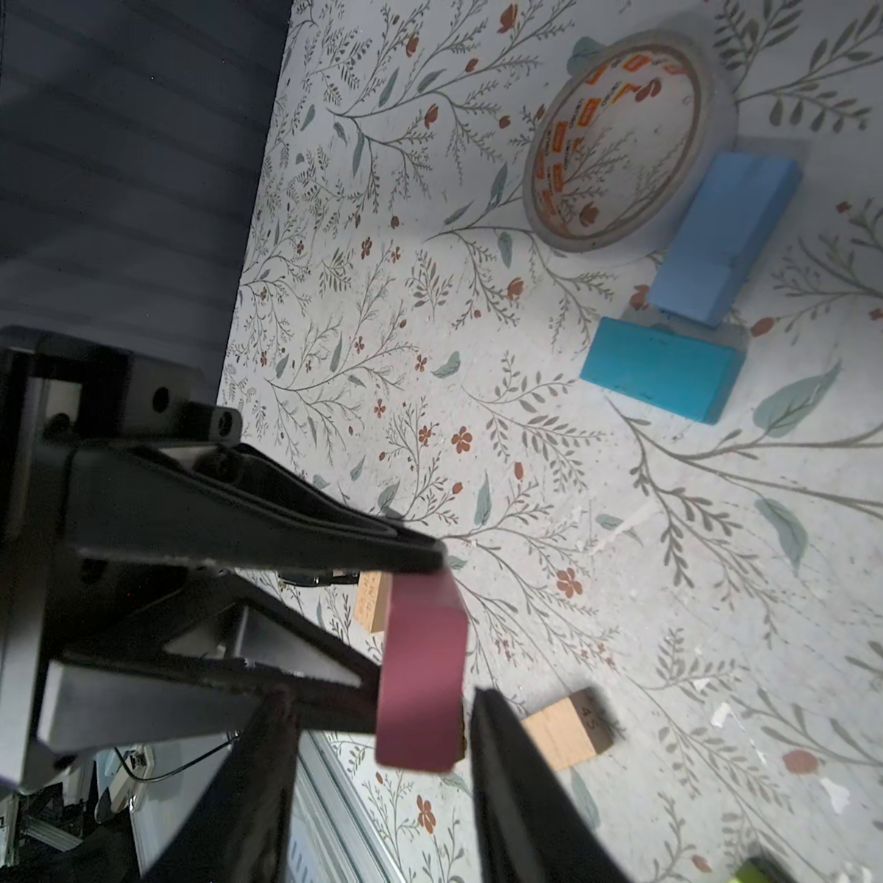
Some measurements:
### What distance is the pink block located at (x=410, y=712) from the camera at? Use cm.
8.9 cm

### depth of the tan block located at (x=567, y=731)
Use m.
0.237 m

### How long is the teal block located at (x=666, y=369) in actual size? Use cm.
6.0 cm

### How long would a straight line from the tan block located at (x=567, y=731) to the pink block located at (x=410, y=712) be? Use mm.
190 mm

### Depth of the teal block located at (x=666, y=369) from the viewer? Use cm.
21.4 cm

